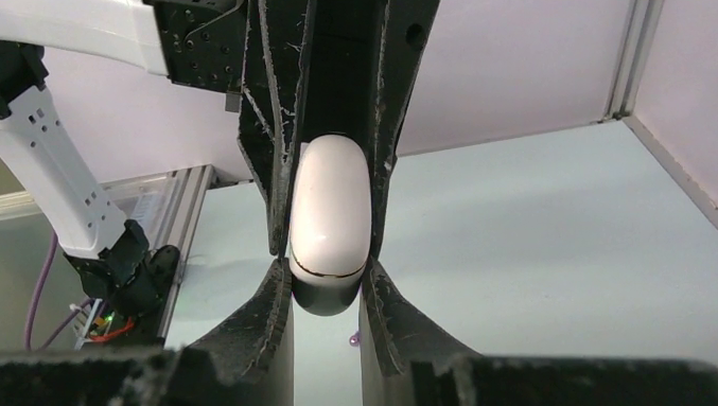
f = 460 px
Input: How far does the camera sit from the spot at (207, 380)? Use inches.
Output: 1.5
Input: Would you say the spot at (292, 50) lies more than 13in from where the camera is? Answer yes or no.
Output: No
Input: what is distance of the spot at (540, 83) to the camera
Use inches.
Output: 30.7
Input: What is the Euclidean distance between the spot at (595, 178) and the spot at (99, 169)? Use inches.
Output: 34.2
Input: How far do you reckon the spot at (540, 83) is from the spot at (571, 47)? Use inches.
Output: 2.7
Input: Taking 11in as the threshold, is the spot at (595, 178) beyond it from the camera? Answer yes or no.
Output: Yes
Input: hey which is further back, the spot at (99, 169) or the spot at (571, 47)
Output: spot at (99, 169)
